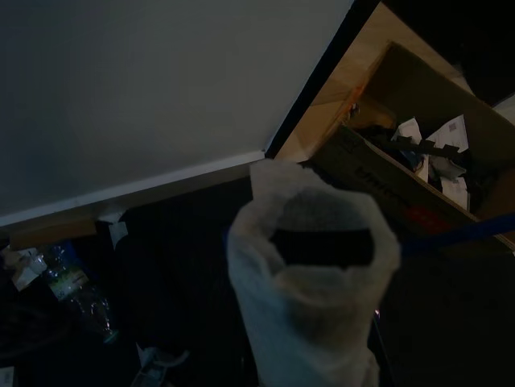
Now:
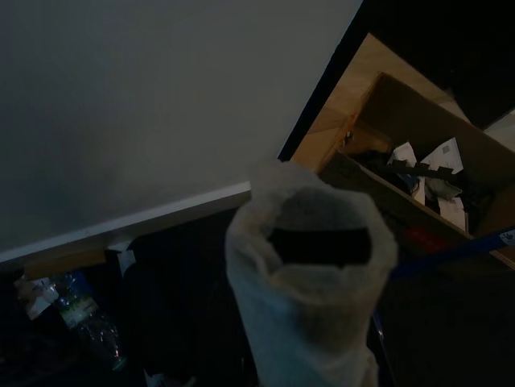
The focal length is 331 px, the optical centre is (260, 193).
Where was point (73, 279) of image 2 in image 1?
[62, 250]
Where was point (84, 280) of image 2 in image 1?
[73, 251]
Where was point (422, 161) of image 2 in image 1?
[428, 138]
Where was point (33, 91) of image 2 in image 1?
[4, 36]
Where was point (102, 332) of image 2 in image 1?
[93, 305]
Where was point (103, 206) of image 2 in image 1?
[92, 175]
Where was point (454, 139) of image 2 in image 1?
[462, 116]
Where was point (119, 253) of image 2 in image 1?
[110, 225]
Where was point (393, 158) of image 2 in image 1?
[397, 134]
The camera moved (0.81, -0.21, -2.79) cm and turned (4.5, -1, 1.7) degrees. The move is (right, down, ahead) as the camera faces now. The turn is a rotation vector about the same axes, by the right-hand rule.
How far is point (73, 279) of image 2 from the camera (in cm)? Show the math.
In image 1: (62, 250)
Lens distortion: small
With the camera's turn undone = (62, 250) rotated by (-4.5, 1, -1.7) degrees = (69, 282)
Parallax in x = 69 - 73 = -4 px, too small to triangulate
Depth by eye: about 56.8 cm
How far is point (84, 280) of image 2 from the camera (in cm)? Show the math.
In image 1: (73, 251)
Lens distortion: small
With the camera's turn undone = (73, 251) rotated by (-4.5, 1, -1.7) degrees = (80, 283)
Parallax in x = 80 - 84 = -4 px, too small to triangulate
Depth by eye: about 57.4 cm
